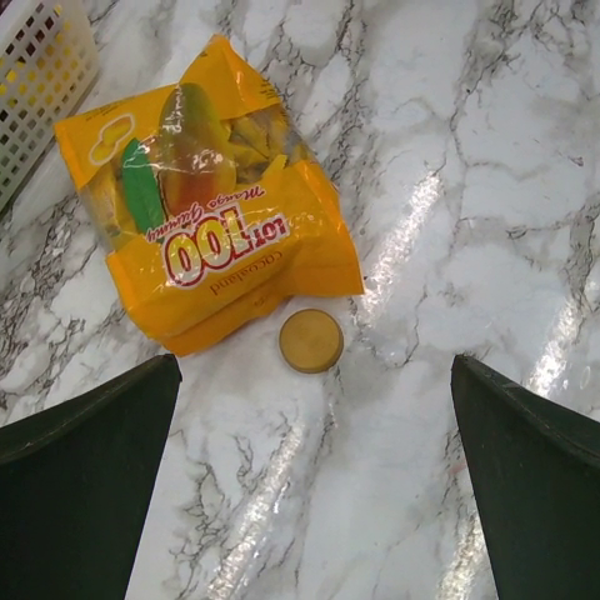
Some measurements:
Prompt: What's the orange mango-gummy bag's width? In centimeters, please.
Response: 12.7

